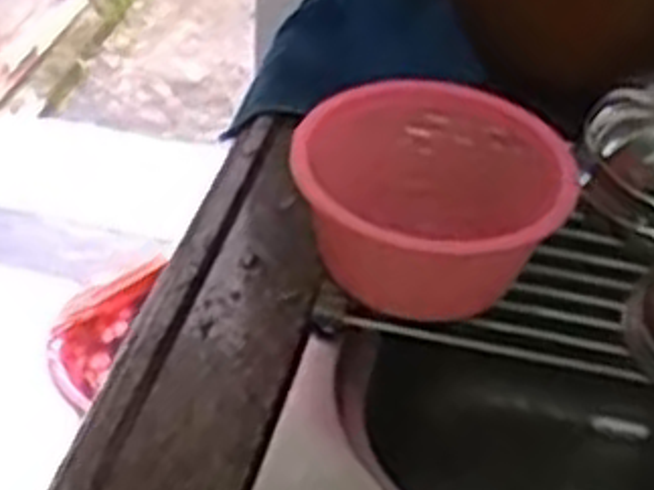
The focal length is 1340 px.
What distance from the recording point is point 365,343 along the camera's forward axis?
73.8 cm

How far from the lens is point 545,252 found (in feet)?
2.55

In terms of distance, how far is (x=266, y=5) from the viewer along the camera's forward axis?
52.31 inches

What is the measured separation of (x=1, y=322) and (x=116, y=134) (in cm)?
56.8

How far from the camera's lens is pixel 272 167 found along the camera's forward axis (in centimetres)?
82.2

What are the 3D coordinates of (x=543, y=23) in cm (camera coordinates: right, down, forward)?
(13.7, -13.9, 85.7)

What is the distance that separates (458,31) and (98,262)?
90.6 centimetres

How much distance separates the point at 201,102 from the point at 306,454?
174.4cm

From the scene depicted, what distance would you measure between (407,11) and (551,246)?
23.5 cm

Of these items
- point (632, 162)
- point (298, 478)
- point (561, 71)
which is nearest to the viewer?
point (298, 478)

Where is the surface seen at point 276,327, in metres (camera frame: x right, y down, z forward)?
(-0.028, 0.045, 0.730)

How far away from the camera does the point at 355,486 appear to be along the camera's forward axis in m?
0.65

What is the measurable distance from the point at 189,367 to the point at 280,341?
0.176ft

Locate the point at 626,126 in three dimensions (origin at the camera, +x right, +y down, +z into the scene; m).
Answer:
(0.171, -0.067, 0.771)

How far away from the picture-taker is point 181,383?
2.272ft

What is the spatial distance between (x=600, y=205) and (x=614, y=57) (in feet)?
0.37

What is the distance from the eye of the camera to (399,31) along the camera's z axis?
35.42 inches

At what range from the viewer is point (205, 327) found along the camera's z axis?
718mm

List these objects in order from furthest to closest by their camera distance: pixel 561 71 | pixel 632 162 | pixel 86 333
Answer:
1. pixel 86 333
2. pixel 561 71
3. pixel 632 162

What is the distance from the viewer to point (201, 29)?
2.44 m

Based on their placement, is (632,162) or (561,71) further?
(561,71)

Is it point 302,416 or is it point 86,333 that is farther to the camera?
point 86,333

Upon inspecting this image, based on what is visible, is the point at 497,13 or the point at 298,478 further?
the point at 497,13
